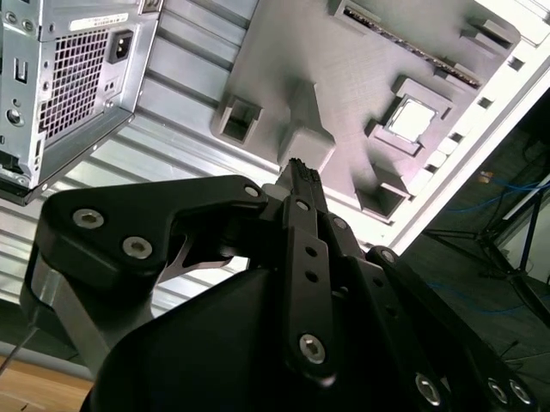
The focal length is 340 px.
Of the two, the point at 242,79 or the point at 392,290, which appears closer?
the point at 392,290

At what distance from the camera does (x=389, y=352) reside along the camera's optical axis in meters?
0.071

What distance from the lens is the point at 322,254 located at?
9.6cm

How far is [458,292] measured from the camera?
160.4 centimetres

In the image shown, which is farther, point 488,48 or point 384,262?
point 488,48

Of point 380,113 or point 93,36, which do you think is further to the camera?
point 380,113

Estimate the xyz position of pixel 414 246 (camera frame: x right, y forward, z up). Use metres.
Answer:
(0.608, 1.468, -0.185)

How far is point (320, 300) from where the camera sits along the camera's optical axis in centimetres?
7.8

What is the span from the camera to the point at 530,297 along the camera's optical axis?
1.045 m

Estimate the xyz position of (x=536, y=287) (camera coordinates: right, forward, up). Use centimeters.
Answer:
(110.1, 141.0, -34.9)

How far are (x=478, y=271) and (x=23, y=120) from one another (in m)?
1.752

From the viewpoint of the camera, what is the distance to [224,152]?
36.7 cm

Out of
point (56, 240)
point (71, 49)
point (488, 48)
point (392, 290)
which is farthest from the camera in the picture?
point (488, 48)

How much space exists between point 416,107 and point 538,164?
1254mm

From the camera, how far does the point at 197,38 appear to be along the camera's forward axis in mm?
308

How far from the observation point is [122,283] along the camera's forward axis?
2.72 inches

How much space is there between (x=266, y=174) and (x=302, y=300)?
0.310 meters

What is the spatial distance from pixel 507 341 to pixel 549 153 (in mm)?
1112

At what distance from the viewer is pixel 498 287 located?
1584mm

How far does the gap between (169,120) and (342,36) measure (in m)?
0.187

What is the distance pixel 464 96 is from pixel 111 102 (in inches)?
12.98

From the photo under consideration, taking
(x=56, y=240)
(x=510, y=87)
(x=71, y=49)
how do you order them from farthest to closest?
(x=510, y=87)
(x=71, y=49)
(x=56, y=240)

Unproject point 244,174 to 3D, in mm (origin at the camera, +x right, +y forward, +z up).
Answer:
(-33, 381, 33)
